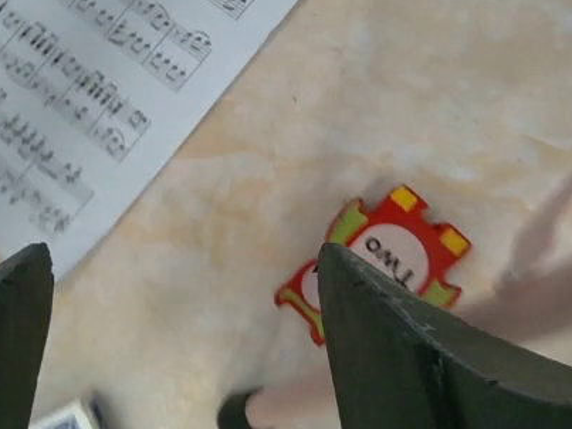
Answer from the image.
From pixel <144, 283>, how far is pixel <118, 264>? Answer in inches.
The distance from pixel <144, 283> to pixel <118, 264> is 0.5 in.

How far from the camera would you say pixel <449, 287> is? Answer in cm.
From the viewpoint of this photo, pixel <449, 287> is 24.8 cm away.

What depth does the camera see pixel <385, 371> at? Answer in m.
The distance from the camera to pixel <385, 371> is 0.103 m.

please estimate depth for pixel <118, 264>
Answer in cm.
From the viewpoint of this photo, pixel <118, 264> is 26.4 cm away.

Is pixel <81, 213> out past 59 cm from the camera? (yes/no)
No

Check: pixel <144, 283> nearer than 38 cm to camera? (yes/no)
Yes

